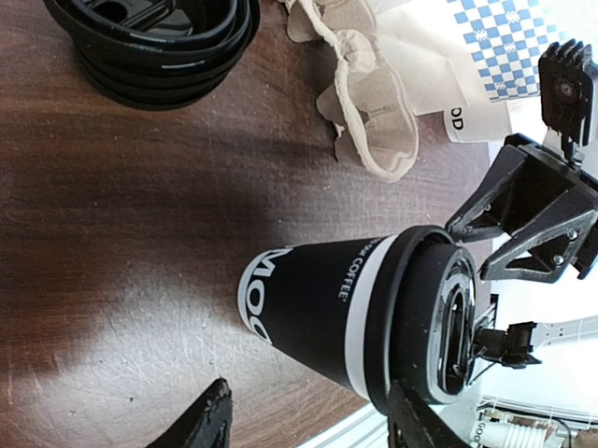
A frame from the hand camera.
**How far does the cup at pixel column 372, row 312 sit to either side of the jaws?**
Right by 0.022 m

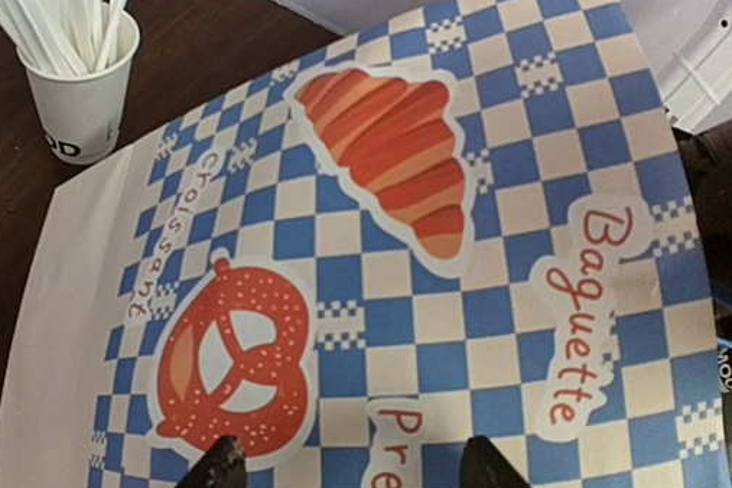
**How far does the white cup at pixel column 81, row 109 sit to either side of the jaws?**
Left by 0.188 m

